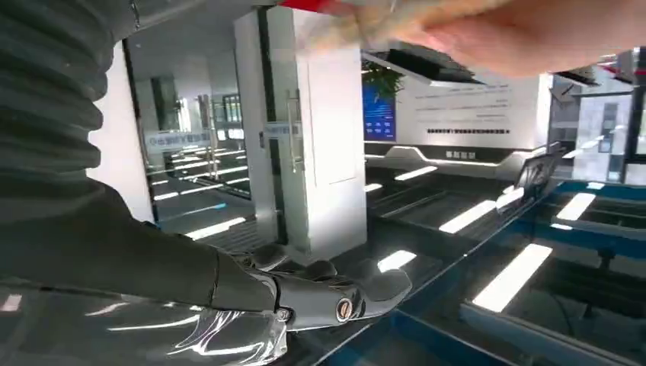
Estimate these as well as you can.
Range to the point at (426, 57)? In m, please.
1.1
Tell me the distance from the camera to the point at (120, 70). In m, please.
2.1
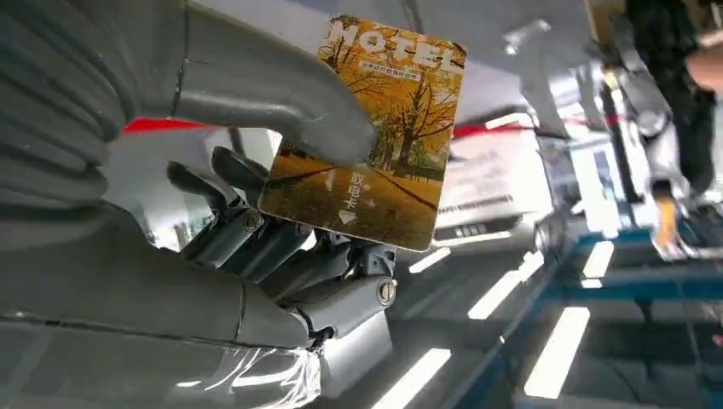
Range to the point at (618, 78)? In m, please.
1.5
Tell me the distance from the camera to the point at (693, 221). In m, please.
1.6
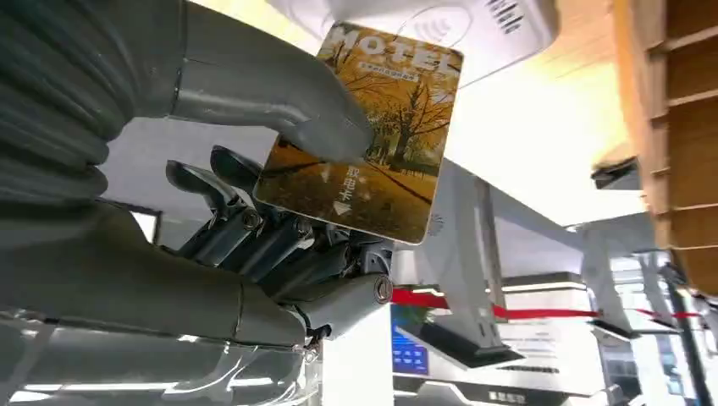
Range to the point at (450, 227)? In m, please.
1.5
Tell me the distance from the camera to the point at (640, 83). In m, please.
0.1
